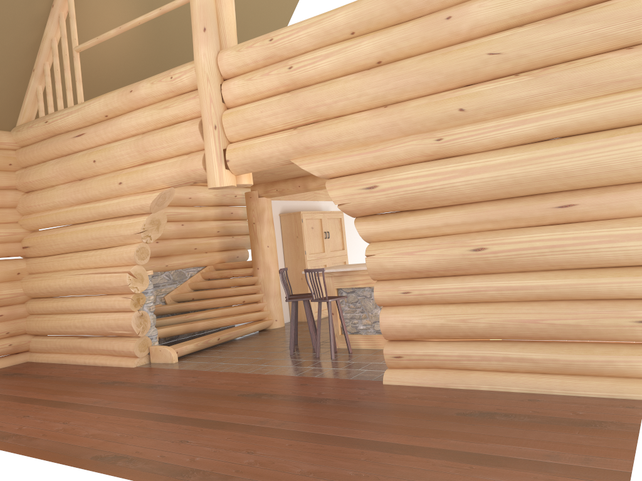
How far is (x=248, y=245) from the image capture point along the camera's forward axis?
43.5ft

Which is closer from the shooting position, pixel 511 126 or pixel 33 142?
pixel 511 126

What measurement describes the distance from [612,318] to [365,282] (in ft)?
12.8

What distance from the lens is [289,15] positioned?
46.7ft

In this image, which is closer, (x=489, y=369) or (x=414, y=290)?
(x=489, y=369)

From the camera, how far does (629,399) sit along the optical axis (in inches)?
197

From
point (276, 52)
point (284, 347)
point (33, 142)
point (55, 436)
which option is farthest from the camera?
point (33, 142)

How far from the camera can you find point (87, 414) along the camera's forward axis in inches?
251

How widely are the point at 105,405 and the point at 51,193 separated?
486cm

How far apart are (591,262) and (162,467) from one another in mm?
4229

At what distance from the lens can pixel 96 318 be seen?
370 inches

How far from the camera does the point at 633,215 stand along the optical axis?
202 inches

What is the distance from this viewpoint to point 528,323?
5505 millimetres

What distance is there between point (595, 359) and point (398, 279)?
2.18 meters

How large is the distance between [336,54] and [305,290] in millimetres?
6391

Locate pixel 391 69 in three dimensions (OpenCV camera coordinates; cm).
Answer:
(79, -192, 624)

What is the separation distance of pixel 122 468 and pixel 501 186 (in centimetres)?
434

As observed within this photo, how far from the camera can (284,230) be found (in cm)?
1234

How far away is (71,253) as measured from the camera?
9993 mm

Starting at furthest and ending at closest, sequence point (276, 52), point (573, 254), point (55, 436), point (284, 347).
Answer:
point (284, 347), point (276, 52), point (55, 436), point (573, 254)

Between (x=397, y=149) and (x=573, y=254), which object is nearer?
(x=573, y=254)

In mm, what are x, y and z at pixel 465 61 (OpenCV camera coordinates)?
(1497, -1854, 5760)

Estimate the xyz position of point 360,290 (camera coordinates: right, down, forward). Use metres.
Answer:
(0.61, 0.77, 8.58)
